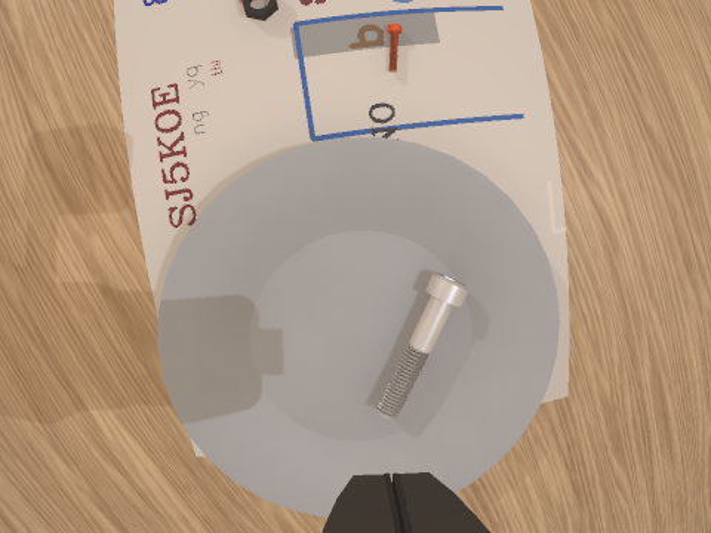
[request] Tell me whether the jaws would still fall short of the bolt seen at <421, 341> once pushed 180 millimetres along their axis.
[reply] No
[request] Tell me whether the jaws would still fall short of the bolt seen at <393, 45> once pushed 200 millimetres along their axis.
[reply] No
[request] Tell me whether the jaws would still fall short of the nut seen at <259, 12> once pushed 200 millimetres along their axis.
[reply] No
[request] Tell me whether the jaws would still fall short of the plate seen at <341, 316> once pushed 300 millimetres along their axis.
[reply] No
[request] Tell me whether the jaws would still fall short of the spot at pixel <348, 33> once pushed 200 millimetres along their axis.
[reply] No
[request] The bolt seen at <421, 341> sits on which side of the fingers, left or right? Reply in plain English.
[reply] To reach the bolt seen at <421, 341>, the hand has to go right.
